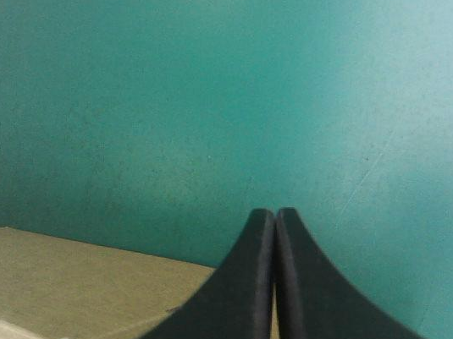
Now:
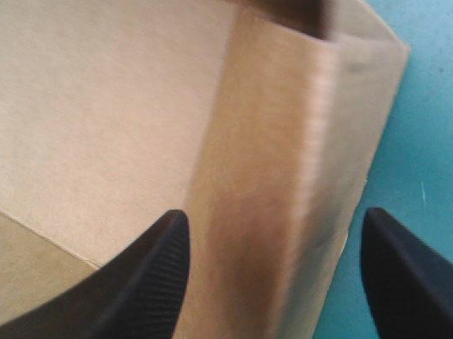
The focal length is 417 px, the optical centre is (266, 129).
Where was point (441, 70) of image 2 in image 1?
[364, 158]
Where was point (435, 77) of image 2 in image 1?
[361, 163]
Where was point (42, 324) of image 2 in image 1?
on the gripper
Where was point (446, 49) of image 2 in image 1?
[364, 145]
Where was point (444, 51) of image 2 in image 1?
[363, 146]
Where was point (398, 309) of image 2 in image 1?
on the gripper
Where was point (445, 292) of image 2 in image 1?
on the gripper
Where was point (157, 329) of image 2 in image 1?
on the gripper
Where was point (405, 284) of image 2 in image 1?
on the gripper
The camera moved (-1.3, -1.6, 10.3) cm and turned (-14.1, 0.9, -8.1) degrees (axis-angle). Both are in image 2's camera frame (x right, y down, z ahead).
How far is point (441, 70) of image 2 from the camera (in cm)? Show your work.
Same point in image 1: (364, 158)
Lens distortion: small
Without the rotation = (364, 158) rotated by (14.1, -0.9, 8.1) degrees = (360, 68)
Disparity in x = 360 − 441 = -81 px
Pixels from centre = 360 − 266 = 94 px
Depth = (focal length × move right − pixels from centre × move ahead) / disparity = (417 × (-1.3) − 94 × 10.3) / (-81) = (-542.1 − 968.2) / (-81) = -1510.3 / (-81) = 18.6 cm
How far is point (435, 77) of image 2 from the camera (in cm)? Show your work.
Same point in image 1: (361, 163)
Lens distortion: small
Without the rotation = (361, 163) rotated by (14.1, -0.9, 8.1) degrees = (356, 73)
Disparity in x = 356 − 435 = -79 px
Pixels from centre = 356 − 266 = 90 px
Depth = (focal length × move right − pixels from centre × move ahead) / disparity = (417 × (-1.3) − 90 × 10.3) / (-79) = (-542.1 − 927) / (-79) = -1469.1 / (-79) = 18.6 cm
